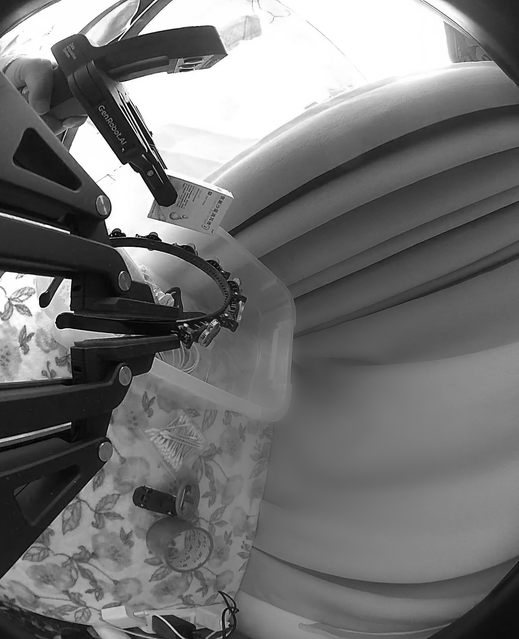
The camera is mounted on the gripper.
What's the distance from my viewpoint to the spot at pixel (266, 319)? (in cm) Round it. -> About 38cm
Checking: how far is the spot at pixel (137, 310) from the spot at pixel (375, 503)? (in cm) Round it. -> About 39cm
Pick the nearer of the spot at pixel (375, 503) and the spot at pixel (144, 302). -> The spot at pixel (144, 302)
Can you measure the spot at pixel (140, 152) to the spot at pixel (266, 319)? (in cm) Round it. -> About 31cm
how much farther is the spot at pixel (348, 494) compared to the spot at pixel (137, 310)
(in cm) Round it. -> About 20cm
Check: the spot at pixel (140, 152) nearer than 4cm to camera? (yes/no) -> No
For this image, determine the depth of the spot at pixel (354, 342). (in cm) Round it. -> About 41cm
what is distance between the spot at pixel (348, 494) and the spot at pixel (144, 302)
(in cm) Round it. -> About 40cm
